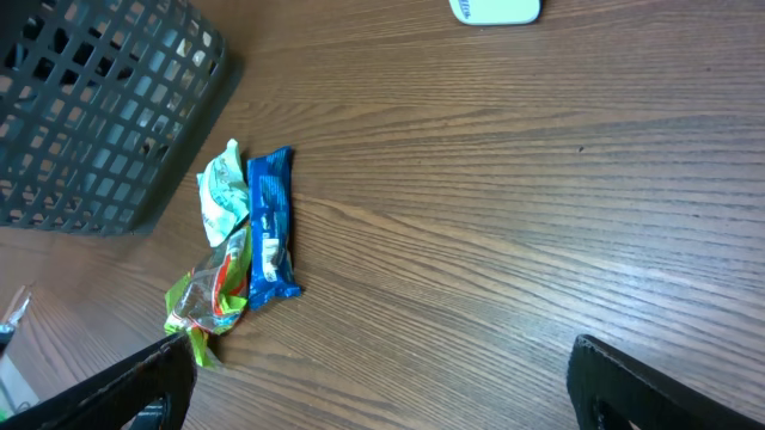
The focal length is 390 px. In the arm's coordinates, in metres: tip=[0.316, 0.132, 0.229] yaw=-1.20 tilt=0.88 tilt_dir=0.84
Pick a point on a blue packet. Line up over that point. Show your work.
Blue packet: at (271, 280)
Going straight down, the gripper lands at: (531, 348)
Offset right in the image ≈ -0.244 m
Offset up in the image ≈ 0.066 m
Image right, in the arm's axes = (cos(yaw), sin(yaw)) = (cos(-1.20), sin(-1.20)) = (0.362, -0.932)
Image up, in the arm's axes = (-sin(yaw), cos(yaw)) = (0.932, 0.362)
Move = offset right * image right + offset up * image up = -0.244 * (0.362, -0.932) + 0.066 * (0.932, 0.362) = (-0.027, 0.251) m
Target = tip + move = (0.316, 0.132) + (-0.027, 0.251) = (0.289, 0.383) m
Length of the move = sqrt((-0.027)^2 + 0.251^2) = 0.252 m
Lined up before the move (within 0.02 m)? 0.252 >= 0.02, so no
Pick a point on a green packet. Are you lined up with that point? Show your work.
Green packet: at (206, 299)
Going straight down, the gripper lands at: (531, 348)
Offset right in the image ≈ -0.319 m
Offset up in the image ≈ 0.048 m
Image right, in the arm's axes = (cos(yaw), sin(yaw)) = (cos(-1.20), sin(-1.20)) = (0.362, -0.932)
Image up, in the arm's axes = (-sin(yaw), cos(yaw)) = (0.932, 0.362)
Move = offset right * image right + offset up * image up = -0.319 * (0.362, -0.932) + 0.048 * (0.932, 0.362) = (-0.071, 0.315) m
Target = tip + move = (0.316, 0.132) + (-0.071, 0.315) = (0.245, 0.447) m
Length of the move = sqrt((-0.071)^2 + 0.315^2) = 0.323 m
Lined up (within 0.02 m)? 0.323 >= 0.02, so no
